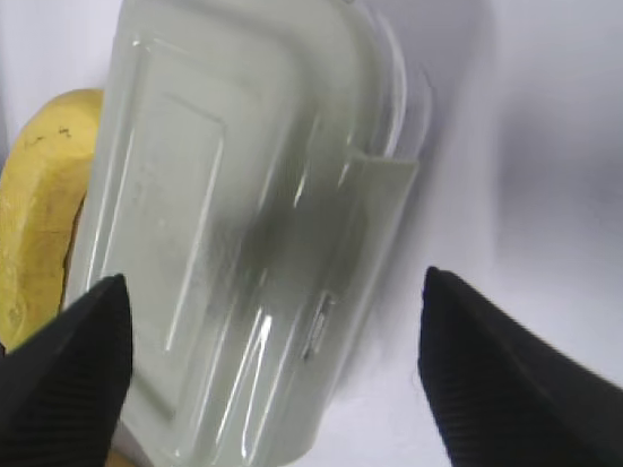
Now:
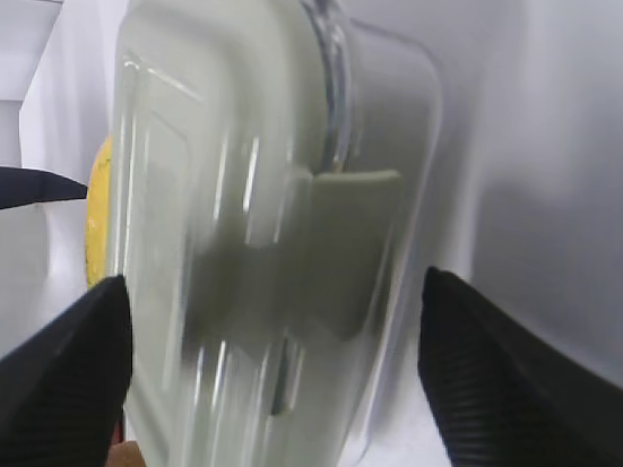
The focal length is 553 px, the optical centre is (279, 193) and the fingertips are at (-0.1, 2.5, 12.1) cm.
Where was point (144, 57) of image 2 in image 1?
[161, 39]
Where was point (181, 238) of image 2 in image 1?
[209, 210]
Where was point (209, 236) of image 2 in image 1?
[255, 208]
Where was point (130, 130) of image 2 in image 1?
[132, 109]
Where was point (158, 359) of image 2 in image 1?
[164, 325]
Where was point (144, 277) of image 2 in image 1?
[141, 248]
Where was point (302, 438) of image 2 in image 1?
[312, 384]
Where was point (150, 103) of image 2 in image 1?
[165, 85]
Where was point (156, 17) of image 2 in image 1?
[180, 5]
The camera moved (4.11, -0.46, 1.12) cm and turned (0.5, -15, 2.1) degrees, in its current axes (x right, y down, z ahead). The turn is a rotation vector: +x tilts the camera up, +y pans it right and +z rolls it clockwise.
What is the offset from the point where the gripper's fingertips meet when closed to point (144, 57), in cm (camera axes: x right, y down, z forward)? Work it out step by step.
Match in image 1: (161, 39)
Lens distortion: small
Corrected for the turn = (161, 39) rotated by (-0.5, 15, -2.1) degrees = (302, 49)
Parallax in x = 302 − 144 = 158 px
Pixels from centre = 302 − 279 = 23 px
Depth = (focal length × move right − pixels from centre × move ahead) ÷ parallax = (553 × 4.11 − 23 × 1.12) ÷ 158 = (2272.83 − 25.76) ÷ 158 = 2247.07 ÷ 158 = 14.2 cm
Right of the camera = (x − centre x) × depth ÷ focal length = (144 − 279) × 14.2 ÷ 553 = -3.5 cm
Down from the camera = (y − centre y) × depth ÷ focal length = (57 − 193) × 14.2 ÷ 553 = -3.5 cm
From the fingertips = (right, down, depth) − fingertips = (-3.5, -3.5, 14.2) − (-0.1, 2.5, 12.1) = (-3.4, -6.0, 2.1) cm
Between the fingers? no
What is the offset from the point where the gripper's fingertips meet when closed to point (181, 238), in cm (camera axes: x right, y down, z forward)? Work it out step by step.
Match in image 1: (209, 210)
Lens distortion: small
Corrected for the turn = (209, 210) rotated by (-0.5, 15, -2.1) degrees = (355, 215)
Parallax in x = 355 − 181 = 174 px
Pixels from centre = 355 − 279 = 76 px
Depth = (focal length × move right − pixels from centre × move ahead) ÷ parallax = (553 × 4.11 − 76 × 1.12) ÷ 174 = (2272.83 − 85.12) ÷ 174 = 2187.71 ÷ 174 = 12.6 cm
Right of the camera = (x − centre x) × depth ÷ focal length = (181 − 279) × 12.6 ÷ 553 = -2.2 cm
Down from the camera = (y − centre y) × depth ÷ focal length = (238 − 193) × 12.6 ÷ 553 = 1.0 cm
From the fingertips = (right, down, depth) − fingertips = (-2.2, 1.0, 12.6) − (-0.1, 2.5, 12.1) = (-2.1, -1.5, 0.5) cm
Between the fingers? maybe
